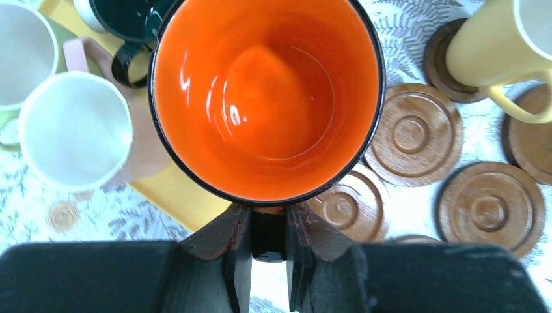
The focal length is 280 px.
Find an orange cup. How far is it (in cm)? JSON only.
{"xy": [267, 81], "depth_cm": 13.3}
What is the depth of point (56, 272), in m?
0.03
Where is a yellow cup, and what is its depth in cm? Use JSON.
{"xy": [499, 52], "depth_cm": 21.7}
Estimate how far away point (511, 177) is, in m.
0.29
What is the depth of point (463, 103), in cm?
29.7
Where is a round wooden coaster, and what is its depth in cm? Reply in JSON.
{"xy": [413, 152], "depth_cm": 29.4}
